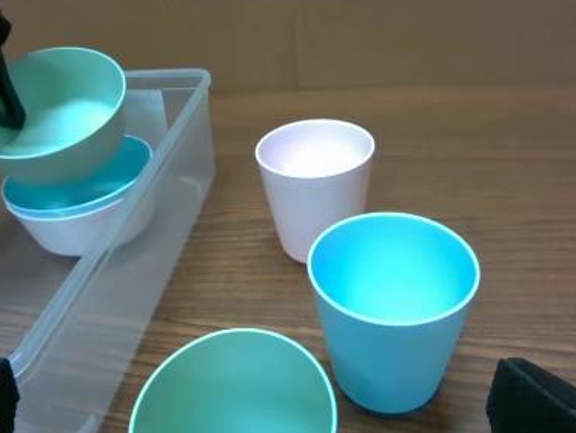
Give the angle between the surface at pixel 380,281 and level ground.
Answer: 75 deg
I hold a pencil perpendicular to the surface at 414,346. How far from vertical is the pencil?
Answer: 82 deg
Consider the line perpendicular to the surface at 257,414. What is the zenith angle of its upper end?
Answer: 85 deg
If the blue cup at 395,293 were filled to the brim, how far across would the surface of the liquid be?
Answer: 0.07m
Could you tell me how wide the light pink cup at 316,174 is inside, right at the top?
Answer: 0.07m
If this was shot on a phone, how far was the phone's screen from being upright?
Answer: 37 deg
